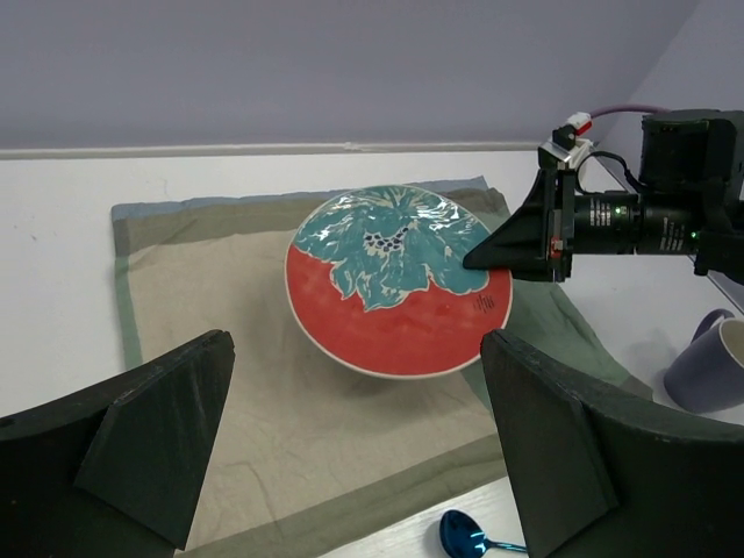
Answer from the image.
Not the length, the width: how wide is the plate at [384, 295]?
=> 8.4 inches
Say which is more distant from the camera: the mug at [703, 380] or the placemat at [329, 453].
=> the mug
Compute the depth of the plate at [384, 295] in camera coordinates.
=> 17.0 inches
